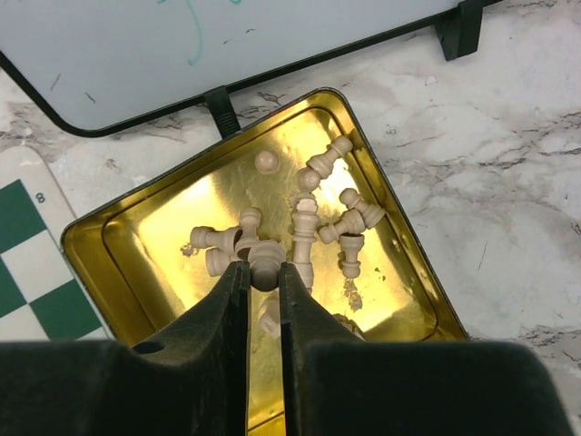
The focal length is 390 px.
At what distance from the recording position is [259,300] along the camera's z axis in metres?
0.258

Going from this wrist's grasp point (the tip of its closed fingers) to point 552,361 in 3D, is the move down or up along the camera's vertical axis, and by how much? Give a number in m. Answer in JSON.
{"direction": "down", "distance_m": 0.078}

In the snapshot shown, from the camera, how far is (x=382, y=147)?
0.258 meters

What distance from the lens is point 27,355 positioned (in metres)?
0.033

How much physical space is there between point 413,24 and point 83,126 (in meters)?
0.199

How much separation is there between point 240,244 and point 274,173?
0.053 metres

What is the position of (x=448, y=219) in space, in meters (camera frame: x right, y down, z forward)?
(0.104, 0.001, 0.262)

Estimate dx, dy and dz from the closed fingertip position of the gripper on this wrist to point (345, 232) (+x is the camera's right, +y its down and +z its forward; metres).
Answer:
(0.043, -0.011, 0.095)

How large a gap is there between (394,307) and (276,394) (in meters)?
0.098

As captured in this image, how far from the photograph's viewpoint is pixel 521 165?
26.1cm

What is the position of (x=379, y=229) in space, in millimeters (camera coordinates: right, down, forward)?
(58, 7, 257)

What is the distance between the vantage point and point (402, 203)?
260 mm

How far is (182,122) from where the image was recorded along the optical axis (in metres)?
0.253

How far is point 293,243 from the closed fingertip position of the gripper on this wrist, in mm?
103

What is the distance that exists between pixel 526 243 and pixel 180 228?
229 millimetres

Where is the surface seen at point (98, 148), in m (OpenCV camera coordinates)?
(-0.125, -0.045, 0.252)

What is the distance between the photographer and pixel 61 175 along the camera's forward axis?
25.3 centimetres

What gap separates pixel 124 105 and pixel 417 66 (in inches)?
7.14

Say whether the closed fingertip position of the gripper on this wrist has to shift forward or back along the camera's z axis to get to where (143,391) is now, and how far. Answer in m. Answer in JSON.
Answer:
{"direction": "back", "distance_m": 0.110}

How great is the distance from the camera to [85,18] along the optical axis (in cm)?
17.9

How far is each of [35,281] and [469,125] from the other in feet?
0.996

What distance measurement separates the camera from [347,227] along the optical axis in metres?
0.243
